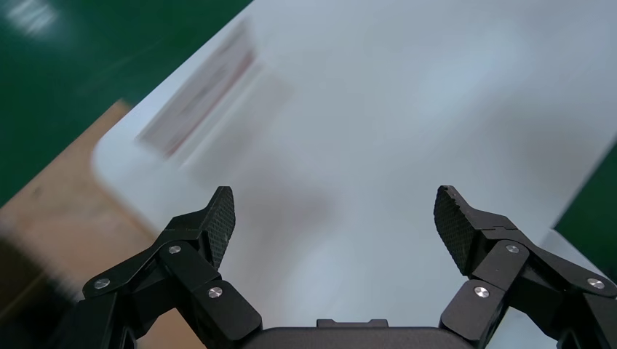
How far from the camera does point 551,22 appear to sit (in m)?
0.508

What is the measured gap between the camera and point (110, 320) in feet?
0.259

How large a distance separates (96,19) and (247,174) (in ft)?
1.005

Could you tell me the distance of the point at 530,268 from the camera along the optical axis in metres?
0.103

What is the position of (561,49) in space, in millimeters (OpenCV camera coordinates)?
(407, -208, 506)

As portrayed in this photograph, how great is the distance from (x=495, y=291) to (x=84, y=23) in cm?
56.0

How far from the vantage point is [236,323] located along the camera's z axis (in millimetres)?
75

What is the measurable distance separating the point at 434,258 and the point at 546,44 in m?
0.389

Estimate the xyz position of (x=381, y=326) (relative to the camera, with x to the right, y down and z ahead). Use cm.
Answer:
(1.7, 3.5, 7.4)

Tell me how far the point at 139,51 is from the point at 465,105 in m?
0.481

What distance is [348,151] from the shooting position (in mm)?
443

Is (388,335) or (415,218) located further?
(415,218)

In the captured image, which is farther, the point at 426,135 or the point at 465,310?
the point at 426,135

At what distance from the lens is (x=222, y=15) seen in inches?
18.05

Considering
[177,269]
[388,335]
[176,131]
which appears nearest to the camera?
[388,335]

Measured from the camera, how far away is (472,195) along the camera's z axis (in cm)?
46.9

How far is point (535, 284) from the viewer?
9.7 centimetres

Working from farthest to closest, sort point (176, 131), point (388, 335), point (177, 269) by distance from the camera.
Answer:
point (176, 131)
point (177, 269)
point (388, 335)

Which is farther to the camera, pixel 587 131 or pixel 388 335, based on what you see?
pixel 587 131

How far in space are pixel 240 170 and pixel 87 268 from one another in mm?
217

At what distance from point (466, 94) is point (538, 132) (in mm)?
136

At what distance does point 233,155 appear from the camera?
1.364ft

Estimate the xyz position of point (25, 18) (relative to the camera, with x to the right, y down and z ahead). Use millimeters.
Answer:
(-383, -216, 424)
